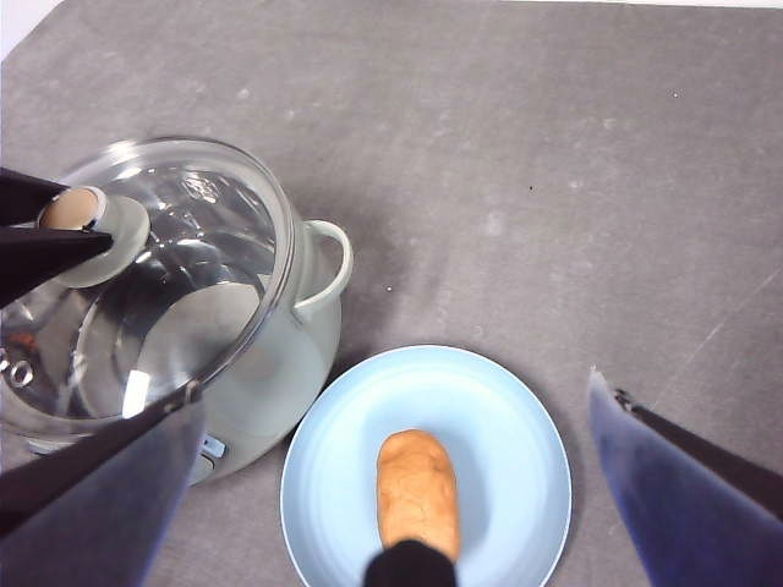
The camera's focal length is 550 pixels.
Suppose the potato is to be moved into the lid's column of the photo. Is the needed shift toward the left?
a) yes
b) no
a
To correct an aim that landed on the lid when the potato was the target, which way in the image should it move, left or right?
a) right
b) left
a
